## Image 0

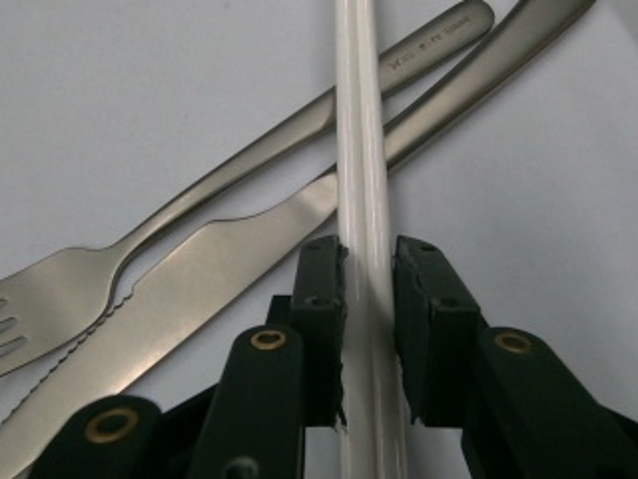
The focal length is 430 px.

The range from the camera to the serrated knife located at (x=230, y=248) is 11.4 cm.
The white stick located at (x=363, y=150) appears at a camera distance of 10.4 cm.
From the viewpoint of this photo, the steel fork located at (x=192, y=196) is 11.7 cm away.
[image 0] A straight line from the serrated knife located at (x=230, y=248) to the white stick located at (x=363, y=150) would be 4.2 cm long.
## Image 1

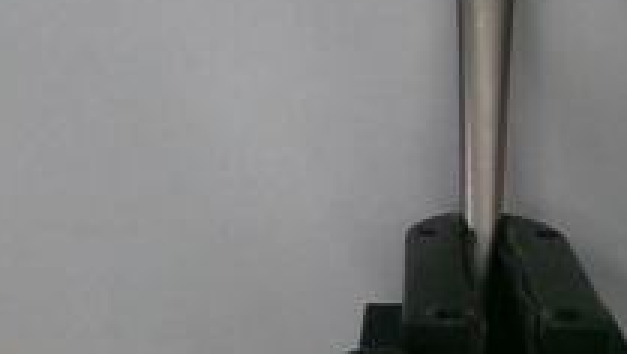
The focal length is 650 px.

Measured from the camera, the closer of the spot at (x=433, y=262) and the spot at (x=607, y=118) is the spot at (x=433, y=262).
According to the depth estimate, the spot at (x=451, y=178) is 10.4 cm from the camera.
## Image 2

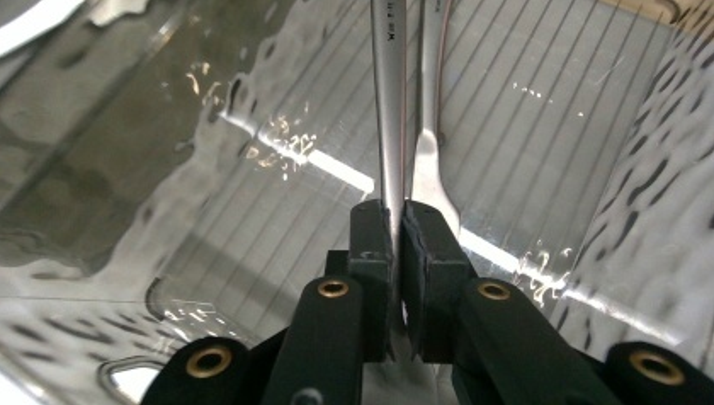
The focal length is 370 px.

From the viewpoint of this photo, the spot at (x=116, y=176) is 11.6 cm away.
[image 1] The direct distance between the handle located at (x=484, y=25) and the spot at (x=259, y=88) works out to 4.8 cm.
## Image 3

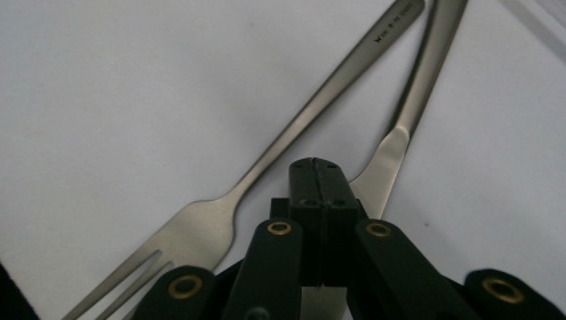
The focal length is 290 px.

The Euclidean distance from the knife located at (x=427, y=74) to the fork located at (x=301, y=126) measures 6.1 cm.
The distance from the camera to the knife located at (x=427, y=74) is 12.5 cm.
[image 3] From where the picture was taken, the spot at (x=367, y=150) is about 11.6 cm away.
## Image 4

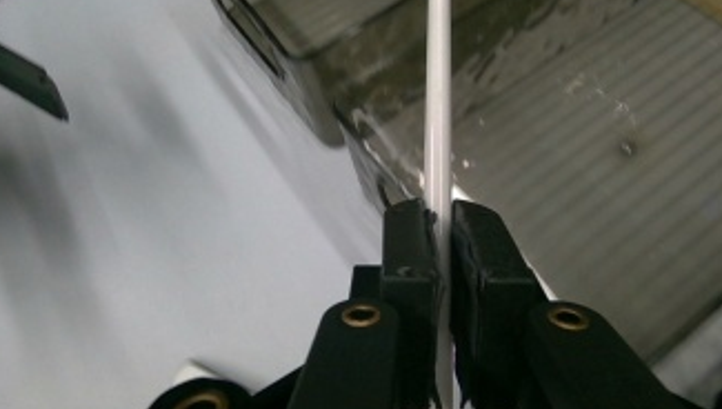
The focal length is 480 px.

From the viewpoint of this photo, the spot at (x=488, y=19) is 22.5 cm away.
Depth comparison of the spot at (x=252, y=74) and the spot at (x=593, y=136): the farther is the spot at (x=252, y=74).
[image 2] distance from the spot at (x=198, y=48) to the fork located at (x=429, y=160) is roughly 10.1 cm
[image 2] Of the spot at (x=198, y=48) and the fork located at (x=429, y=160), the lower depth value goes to the spot at (x=198, y=48).
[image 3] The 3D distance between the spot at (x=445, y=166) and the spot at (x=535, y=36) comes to 8.3 cm.
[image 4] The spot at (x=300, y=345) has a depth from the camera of 23.8 cm.
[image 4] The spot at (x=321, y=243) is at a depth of 26.1 cm.
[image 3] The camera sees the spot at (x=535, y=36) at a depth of 13.6 cm.
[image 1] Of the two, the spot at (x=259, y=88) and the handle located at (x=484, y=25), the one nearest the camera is the handle located at (x=484, y=25).
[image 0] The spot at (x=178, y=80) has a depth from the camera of 12.7 cm.
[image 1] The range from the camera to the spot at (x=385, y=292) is 11.2 cm.
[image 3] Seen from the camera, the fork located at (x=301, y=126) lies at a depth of 11.6 cm.
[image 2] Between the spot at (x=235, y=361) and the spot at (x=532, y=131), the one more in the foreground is the spot at (x=235, y=361).
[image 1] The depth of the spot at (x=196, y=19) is 13.0 cm.
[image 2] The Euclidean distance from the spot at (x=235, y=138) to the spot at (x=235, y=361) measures 12.2 cm.
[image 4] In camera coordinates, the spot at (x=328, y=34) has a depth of 32.9 cm.
